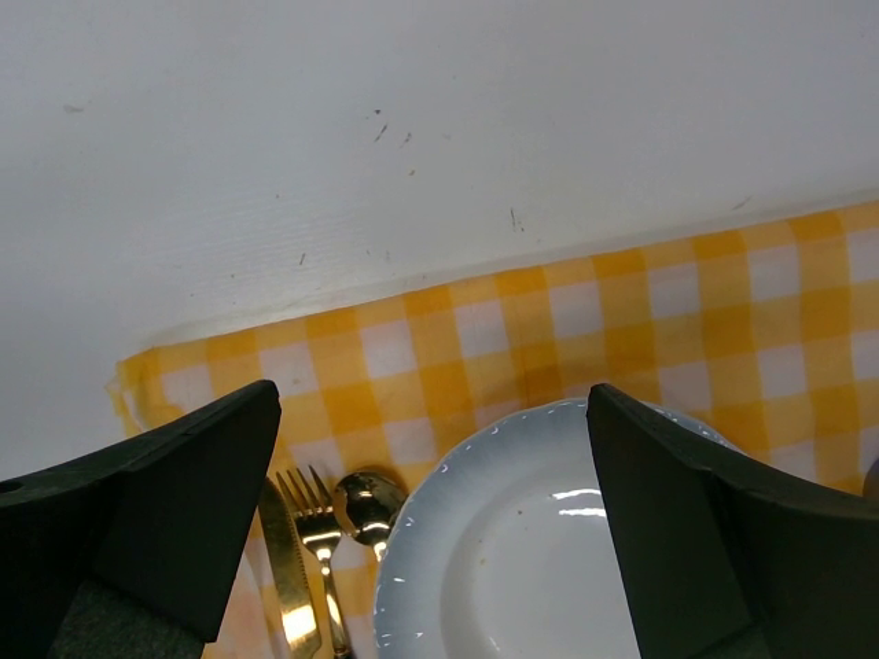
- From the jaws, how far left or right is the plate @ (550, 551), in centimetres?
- 5.7 centimetres to the right to line up with the plate @ (550, 551).
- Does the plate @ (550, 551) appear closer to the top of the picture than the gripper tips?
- No.
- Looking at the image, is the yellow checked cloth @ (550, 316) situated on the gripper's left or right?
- Pretty sure it's right.
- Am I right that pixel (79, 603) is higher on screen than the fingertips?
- No.
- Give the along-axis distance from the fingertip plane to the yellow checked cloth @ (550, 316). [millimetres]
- Approx. 96 millimetres.
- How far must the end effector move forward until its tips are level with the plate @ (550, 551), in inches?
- 0.4 inches or so.
